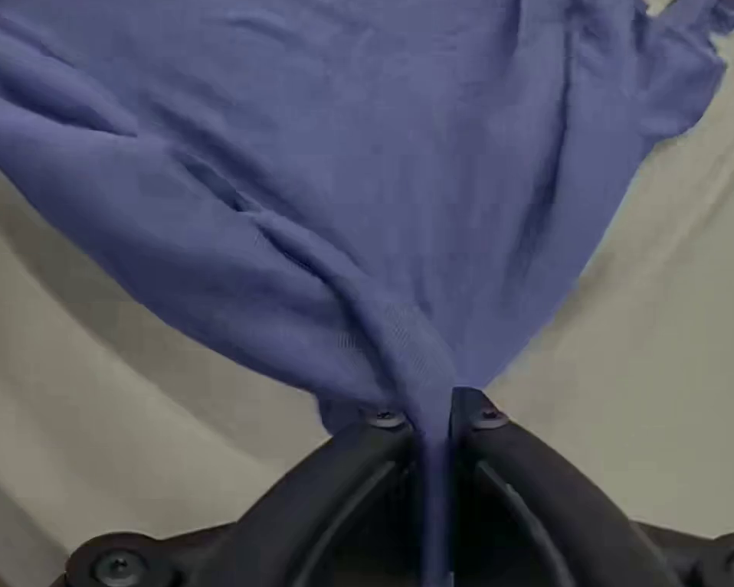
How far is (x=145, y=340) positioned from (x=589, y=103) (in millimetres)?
269

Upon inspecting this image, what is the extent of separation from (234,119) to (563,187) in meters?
0.166

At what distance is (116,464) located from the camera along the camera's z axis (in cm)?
16.0

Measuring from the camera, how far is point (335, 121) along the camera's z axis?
0.153 metres

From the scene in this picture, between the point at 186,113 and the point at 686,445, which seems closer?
the point at 186,113

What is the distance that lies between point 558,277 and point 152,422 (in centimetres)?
19.6

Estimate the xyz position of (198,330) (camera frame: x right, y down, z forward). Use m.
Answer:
(-0.070, 0.017, 0.174)

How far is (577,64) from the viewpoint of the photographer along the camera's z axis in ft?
0.740

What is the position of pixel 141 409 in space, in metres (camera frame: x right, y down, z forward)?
(-0.094, 0.052, 0.167)

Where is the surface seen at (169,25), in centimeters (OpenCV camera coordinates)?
(-9.2, -11.1, 15.5)

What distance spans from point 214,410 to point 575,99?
252mm

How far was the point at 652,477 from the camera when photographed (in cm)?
18.7

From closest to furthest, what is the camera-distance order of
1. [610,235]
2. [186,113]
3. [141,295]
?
1. [186,113]
2. [141,295]
3. [610,235]

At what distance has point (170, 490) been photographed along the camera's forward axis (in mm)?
162

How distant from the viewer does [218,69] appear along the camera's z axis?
0.152 metres

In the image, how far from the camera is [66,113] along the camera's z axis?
0.136 metres

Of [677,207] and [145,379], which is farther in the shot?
[677,207]

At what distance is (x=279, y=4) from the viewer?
0.162 metres

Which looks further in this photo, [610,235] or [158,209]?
[610,235]

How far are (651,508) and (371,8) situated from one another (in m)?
0.289

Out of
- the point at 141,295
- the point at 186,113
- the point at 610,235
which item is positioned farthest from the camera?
the point at 610,235

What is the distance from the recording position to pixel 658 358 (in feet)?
0.656

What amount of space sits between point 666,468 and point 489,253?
6.12 inches
